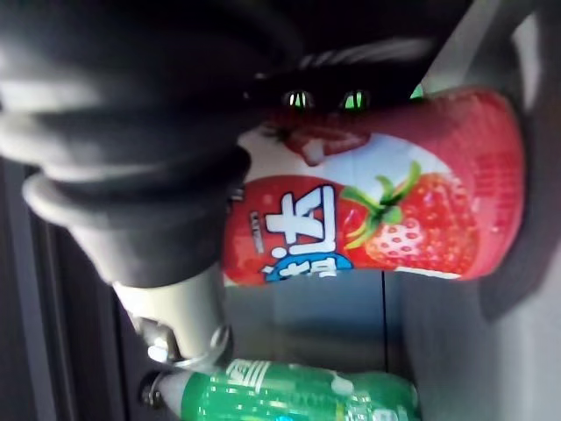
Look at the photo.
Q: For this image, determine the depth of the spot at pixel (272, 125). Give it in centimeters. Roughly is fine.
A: It's roughly 8 cm from the lens.
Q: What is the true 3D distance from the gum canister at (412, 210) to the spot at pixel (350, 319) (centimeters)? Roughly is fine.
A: It comes to 20 cm.
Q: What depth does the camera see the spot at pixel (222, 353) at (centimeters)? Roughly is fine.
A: Around 9 cm.
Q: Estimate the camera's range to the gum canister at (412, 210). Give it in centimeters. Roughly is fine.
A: Somewhere near 8 cm.
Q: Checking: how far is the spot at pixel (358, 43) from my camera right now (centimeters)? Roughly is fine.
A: It's about 7 cm away.
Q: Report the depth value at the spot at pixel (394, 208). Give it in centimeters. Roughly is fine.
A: 8 cm, roughly.
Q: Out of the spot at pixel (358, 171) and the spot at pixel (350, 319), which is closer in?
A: That would be the spot at pixel (358, 171).
